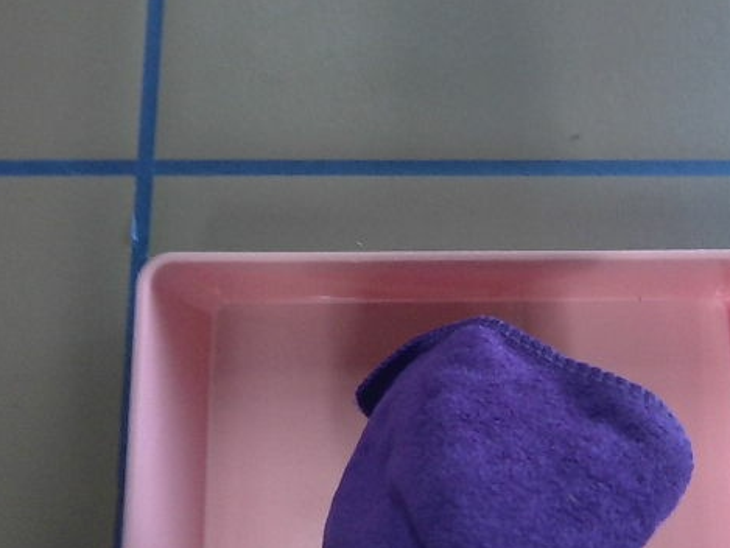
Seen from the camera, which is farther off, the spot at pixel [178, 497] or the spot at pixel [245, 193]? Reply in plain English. My answer is the spot at pixel [245, 193].
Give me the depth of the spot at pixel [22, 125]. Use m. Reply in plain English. Roughly 0.446m from the viewpoint.
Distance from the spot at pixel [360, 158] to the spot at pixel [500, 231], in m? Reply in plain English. It comes to 0.096m.
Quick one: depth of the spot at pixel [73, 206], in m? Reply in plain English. Depth: 0.438m.
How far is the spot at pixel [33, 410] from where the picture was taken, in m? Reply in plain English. 0.421m, roughly.
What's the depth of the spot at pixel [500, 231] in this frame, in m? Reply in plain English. Its depth is about 0.433m.
